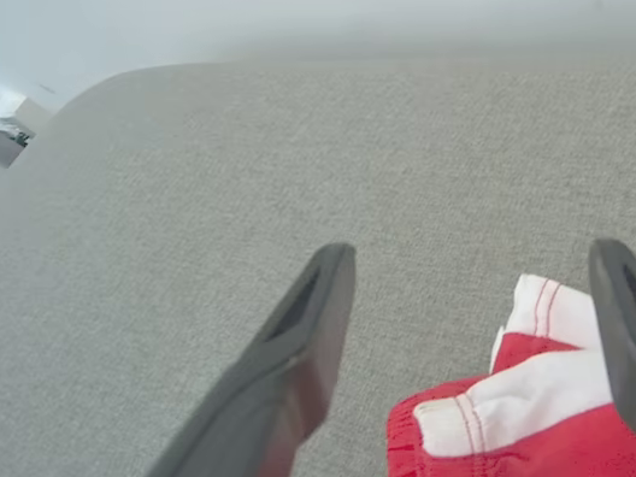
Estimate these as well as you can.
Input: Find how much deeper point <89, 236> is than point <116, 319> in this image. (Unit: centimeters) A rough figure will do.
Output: 8 cm farther.
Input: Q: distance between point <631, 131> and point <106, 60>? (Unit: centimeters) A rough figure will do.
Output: 71 cm
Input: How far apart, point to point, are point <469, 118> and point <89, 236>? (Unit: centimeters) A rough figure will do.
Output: The distance is about 27 cm.
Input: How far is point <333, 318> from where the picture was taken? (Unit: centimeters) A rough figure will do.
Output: Looks like 10 cm.
